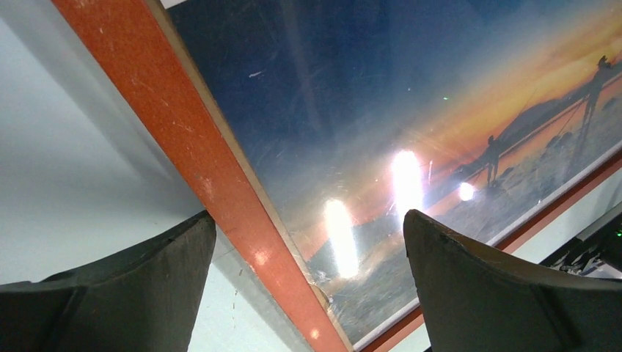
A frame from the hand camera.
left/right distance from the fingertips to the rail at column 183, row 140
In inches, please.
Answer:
Should be 1.9 inches left.
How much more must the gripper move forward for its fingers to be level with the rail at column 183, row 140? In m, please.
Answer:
0.008 meters from the fingertips.
